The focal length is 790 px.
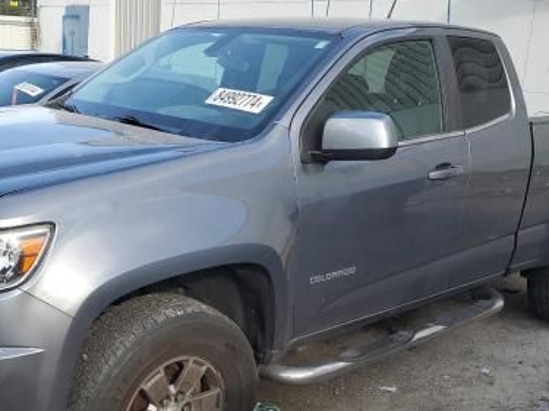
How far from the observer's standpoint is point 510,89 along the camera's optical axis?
439cm

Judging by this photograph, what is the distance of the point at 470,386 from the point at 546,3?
7.64 m

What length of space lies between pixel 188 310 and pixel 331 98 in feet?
3.75

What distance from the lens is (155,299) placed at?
2.71 meters

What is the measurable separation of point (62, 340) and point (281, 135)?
120 cm

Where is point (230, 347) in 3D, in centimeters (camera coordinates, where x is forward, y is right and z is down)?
(283, -16, 51)

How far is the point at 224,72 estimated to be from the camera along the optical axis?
357 cm

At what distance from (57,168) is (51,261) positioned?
41 cm

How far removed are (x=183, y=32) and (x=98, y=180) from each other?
1.82m

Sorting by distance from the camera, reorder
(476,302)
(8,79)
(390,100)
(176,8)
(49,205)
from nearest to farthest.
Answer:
(49,205), (390,100), (476,302), (8,79), (176,8)

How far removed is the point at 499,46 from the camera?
14.8 feet

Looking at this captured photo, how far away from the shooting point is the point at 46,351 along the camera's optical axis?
230cm

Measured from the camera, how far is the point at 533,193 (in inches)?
176

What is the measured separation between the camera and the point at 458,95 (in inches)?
157

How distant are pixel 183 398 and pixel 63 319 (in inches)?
24.9

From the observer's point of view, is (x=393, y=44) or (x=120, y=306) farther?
(x=393, y=44)

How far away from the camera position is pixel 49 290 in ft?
7.53

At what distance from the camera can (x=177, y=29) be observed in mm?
4236

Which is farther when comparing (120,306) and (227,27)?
(227,27)

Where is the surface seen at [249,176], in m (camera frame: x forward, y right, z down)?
(2.89, -0.09, -0.11)

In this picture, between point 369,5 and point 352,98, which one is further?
point 369,5

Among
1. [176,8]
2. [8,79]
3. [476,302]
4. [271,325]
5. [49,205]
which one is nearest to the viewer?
[49,205]

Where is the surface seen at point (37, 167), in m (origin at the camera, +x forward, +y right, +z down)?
(2.61, -0.80, -0.13)
